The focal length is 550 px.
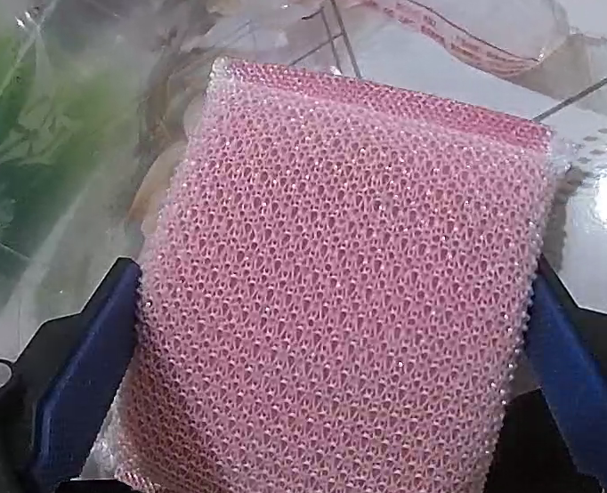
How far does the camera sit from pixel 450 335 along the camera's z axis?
0.101 metres

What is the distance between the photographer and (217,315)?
0.110 metres

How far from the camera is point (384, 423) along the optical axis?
0.100 metres

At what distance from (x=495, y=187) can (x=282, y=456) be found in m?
0.068

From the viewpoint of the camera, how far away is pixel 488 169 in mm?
106

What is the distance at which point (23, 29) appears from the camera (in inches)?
7.21

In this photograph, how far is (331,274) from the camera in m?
0.108

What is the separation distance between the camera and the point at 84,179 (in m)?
0.241

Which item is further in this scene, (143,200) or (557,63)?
(143,200)

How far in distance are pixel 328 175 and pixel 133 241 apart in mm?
121

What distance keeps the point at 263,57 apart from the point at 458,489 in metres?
0.158

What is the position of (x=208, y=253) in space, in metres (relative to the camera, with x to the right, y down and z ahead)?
(-0.020, 0.002, 0.113)

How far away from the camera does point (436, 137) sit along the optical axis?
11.0cm

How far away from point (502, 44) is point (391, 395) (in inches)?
3.91

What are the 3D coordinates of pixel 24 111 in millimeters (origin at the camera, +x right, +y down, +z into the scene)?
(-117, -51, 203)

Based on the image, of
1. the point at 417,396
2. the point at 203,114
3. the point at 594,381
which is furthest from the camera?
the point at 203,114

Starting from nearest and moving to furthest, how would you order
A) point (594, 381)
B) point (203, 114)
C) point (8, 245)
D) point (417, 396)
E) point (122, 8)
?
1. point (594, 381)
2. point (417, 396)
3. point (203, 114)
4. point (122, 8)
5. point (8, 245)

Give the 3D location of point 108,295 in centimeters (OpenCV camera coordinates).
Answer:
(-3.8, 1.1, 10.3)

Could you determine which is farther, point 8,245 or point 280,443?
point 8,245

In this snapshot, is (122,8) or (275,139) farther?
(122,8)

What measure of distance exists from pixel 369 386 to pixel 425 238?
0.031 meters

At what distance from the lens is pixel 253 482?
10.5 cm

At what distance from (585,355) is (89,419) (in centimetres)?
8.3
